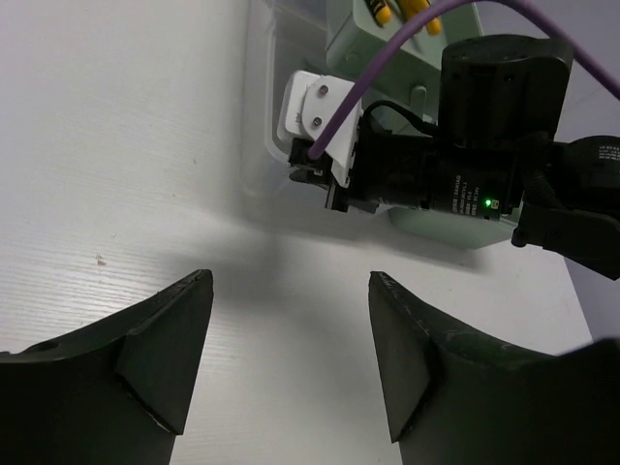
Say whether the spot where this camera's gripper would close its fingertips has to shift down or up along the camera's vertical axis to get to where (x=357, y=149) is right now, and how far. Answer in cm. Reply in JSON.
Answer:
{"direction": "up", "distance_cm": 7.9}

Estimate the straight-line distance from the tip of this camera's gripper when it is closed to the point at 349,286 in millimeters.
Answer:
329

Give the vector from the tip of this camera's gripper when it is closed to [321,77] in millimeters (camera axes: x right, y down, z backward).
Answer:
(16, -111, -78)

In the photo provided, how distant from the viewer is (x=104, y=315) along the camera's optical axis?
324mm

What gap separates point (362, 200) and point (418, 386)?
22.5cm

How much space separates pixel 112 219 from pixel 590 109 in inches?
39.80

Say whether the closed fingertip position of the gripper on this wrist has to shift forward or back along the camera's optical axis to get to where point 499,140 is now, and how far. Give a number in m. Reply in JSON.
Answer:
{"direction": "forward", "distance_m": 0.083}

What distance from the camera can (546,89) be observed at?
8.21 inches

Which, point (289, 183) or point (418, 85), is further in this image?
point (289, 183)

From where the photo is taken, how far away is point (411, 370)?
0.090 metres

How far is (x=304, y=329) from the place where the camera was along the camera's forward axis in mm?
415

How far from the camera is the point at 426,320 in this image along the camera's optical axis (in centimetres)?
9.4

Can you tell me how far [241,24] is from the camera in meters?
0.563

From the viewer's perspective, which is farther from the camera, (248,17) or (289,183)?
(248,17)

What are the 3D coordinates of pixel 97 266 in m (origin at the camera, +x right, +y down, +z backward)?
(-0.183, 0.027, -0.336)

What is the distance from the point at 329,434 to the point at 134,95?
42.1 cm

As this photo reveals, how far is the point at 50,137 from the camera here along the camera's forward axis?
0.361m

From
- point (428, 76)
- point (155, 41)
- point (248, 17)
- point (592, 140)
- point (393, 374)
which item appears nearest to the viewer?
point (393, 374)

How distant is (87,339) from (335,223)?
43.1cm

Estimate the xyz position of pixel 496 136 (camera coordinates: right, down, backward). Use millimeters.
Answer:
(118, -61, -230)

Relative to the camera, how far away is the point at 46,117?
0.366 meters

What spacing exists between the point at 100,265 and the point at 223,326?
0.411ft

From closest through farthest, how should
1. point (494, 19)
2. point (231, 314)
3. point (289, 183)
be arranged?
point (231, 314)
point (289, 183)
point (494, 19)

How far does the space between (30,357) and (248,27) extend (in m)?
0.606

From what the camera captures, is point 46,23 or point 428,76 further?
point 46,23

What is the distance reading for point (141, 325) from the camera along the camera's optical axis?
8.9 centimetres

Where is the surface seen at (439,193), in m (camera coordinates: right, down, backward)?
(0.094, -0.030, -0.262)
